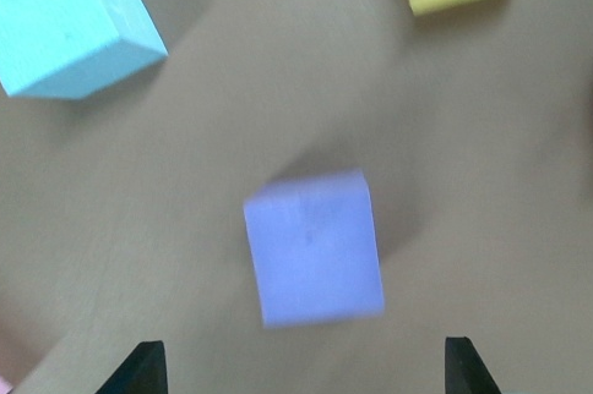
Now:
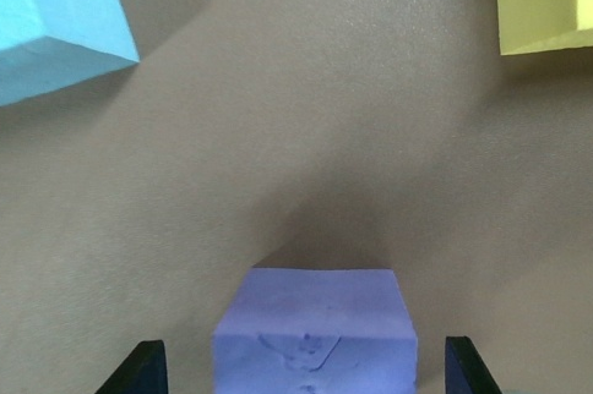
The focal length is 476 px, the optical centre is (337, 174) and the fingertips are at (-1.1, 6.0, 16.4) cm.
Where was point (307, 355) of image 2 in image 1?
[304, 213]
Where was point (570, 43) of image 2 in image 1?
out of view
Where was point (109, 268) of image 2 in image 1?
[167, 199]
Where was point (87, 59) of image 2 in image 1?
[138, 55]
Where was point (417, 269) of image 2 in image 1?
[377, 166]
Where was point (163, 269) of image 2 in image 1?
[204, 195]
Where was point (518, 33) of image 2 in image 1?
out of view
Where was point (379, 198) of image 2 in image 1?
[343, 121]
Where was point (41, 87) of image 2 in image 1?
[106, 80]
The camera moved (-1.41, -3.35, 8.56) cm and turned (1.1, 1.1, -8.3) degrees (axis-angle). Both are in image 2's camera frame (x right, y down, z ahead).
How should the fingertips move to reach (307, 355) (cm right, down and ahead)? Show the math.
In image 1: (304, 213)
Lens distortion: small
Without the rotation = (304, 213) rotated by (-1.1, -1.1, 8.3) degrees = (289, 216)
Shift in y = 216 - 355 = -139 px
Pixels from centre = 216 - 174 = 42 px
Depth = (focal length * move down - pixels from centre * move ahead) / shift = (476 * (-3.35) - 42 * 8.56) / (-139) = (-1594.6 - 359.52) / (-139) = -1954.12 / (-139) = 14.1 cm
Right of the camera = (x - centre x) * depth / focal length = (307 - 337) * 14.1 / 476 = -0.9 cm
Down from the camera = (y - centre y) * depth / focal length = (355 - 174) * 14.1 / 476 = 5.4 cm
From the fingertips = (right, down, depth) - fingertips = (-0.9, 5.4, 14.1) - (-1.1, 6.0, 16.4) = (0.2, -0.6, -2.3) cm
Between the fingers? yes
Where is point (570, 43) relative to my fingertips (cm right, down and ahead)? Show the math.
In image 1: out of view, so can't triangulate
Estimated depth ~ 15.8 cm
Right of the camera = (x - centre x) * depth / focal length = (570 - 337) * 15.8 / 476 = 7.7 cm
Down from the camera = (y - centre y) * depth / focal length = (43 - 174) * 15.8 / 476 = -4.3 cm
From the fingertips = (right, down, depth) - fingertips = (7.7, -4.3, 15.8) - (-1.1, 6.0, 16.4) = (8.8, -10.3, -0.6) cm
Between the fingers? no
